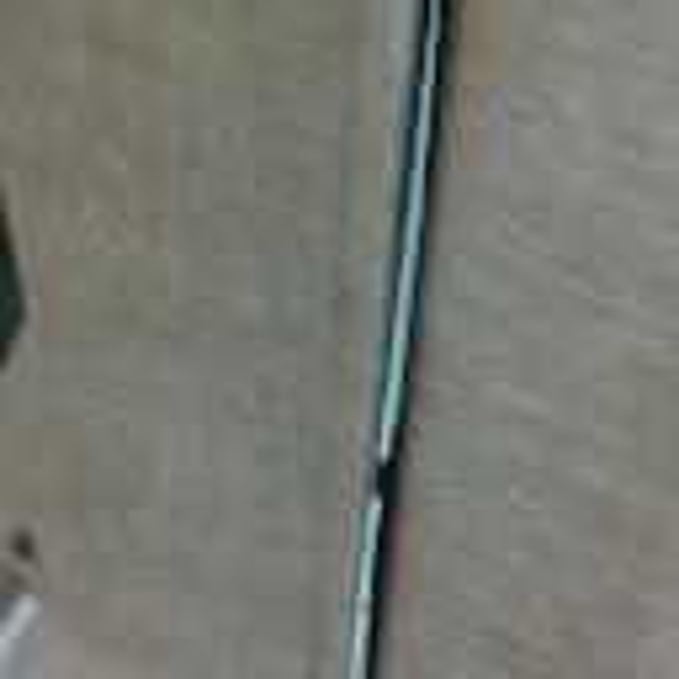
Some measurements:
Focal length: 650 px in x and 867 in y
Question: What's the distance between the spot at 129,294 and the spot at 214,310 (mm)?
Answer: 22 millimeters.

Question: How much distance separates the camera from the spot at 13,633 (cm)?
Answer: 19.6 centimeters.

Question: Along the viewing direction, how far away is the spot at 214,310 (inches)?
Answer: 6.3 inches.

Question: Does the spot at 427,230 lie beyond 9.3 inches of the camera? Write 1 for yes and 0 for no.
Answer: 0

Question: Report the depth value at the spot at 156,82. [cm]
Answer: 14.7 centimeters.

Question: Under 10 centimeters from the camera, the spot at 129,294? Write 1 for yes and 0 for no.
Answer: 0

